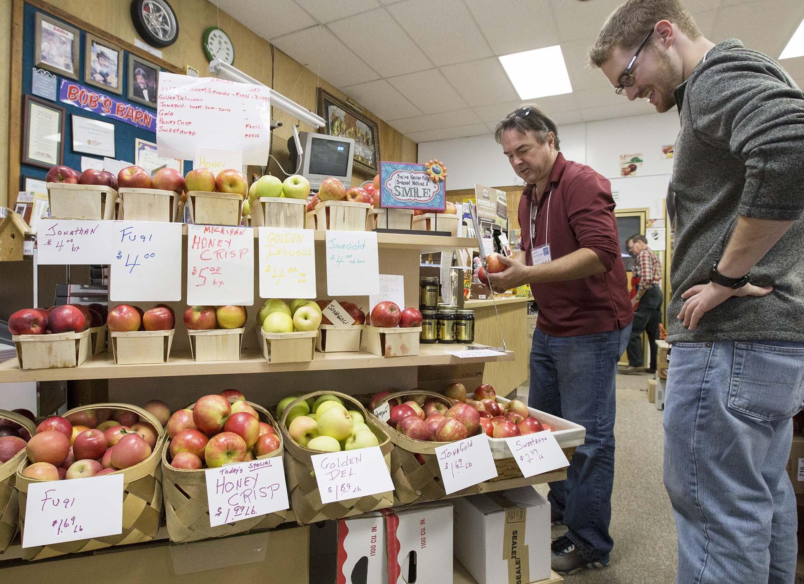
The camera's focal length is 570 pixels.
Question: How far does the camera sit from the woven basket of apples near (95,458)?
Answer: I'd estimate 44.3 inches.

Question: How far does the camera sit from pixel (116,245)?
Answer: I'd estimate 46.2 inches.

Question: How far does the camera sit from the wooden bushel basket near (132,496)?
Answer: I'd estimate 40.8 inches.

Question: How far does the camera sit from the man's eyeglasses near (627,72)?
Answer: I'd estimate 49.7 inches.

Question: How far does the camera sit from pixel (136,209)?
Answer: I'd estimate 47.8 inches.

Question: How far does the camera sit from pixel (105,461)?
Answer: I'd estimate 43.6 inches.

